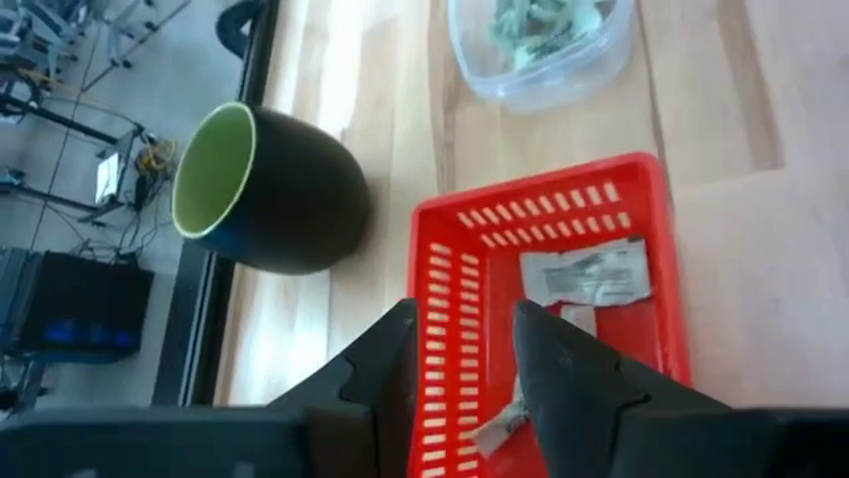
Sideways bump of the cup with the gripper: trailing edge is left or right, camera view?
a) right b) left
a) right
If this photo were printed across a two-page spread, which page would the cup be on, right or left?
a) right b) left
b) left
